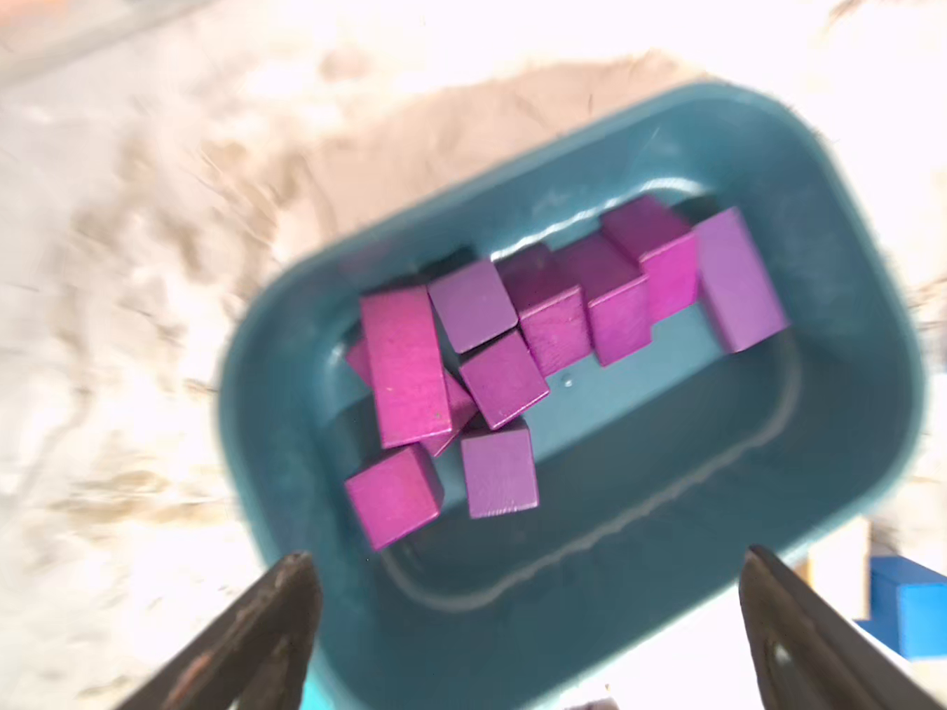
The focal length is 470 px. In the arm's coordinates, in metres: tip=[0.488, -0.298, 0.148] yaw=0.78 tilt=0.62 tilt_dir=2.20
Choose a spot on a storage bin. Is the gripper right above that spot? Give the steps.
Storage bin: pixel (665, 473)
Where the gripper would land: (506, 470)
Gap right in the picture ~ 0.078 m
Gap up in the picture ~ -0.008 m
Picture right, in the arm's axes = (cos(yaw), sin(yaw)) = (cos(0.78), sin(0.78)) = (0.711, 0.703)
Picture up, in the arm's axes = (-sin(yaw), cos(yaw)) = (-0.703, 0.711)
Move = gap right * picture right + gap up * picture up = 0.078 * (0.711, 0.703) + (-0.008) * (-0.703, 0.711) = (0.061, 0.049) m
New position = tip + move = (0.488, -0.298) + (0.061, 0.049) = (0.549, -0.249) m
Length of the move = sqrt(0.061**2 + 0.049**2) = 0.078 m
Lined up (within 0.02 m)? 0.078 >= 0.02, so no
